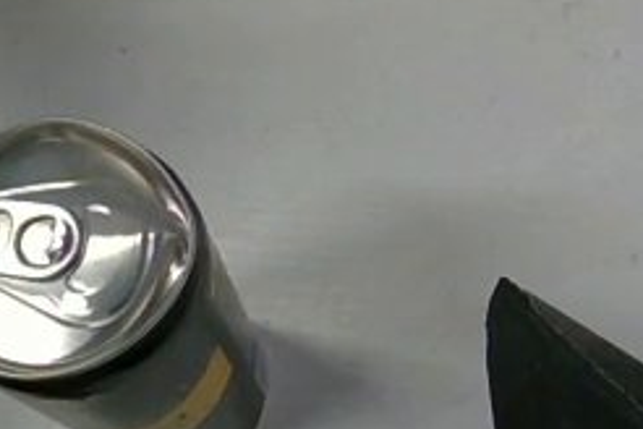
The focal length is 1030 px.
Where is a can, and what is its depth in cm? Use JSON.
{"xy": [90, 296], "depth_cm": 19.4}
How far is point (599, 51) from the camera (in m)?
0.344
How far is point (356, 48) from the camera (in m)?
0.368
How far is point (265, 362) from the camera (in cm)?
33.2
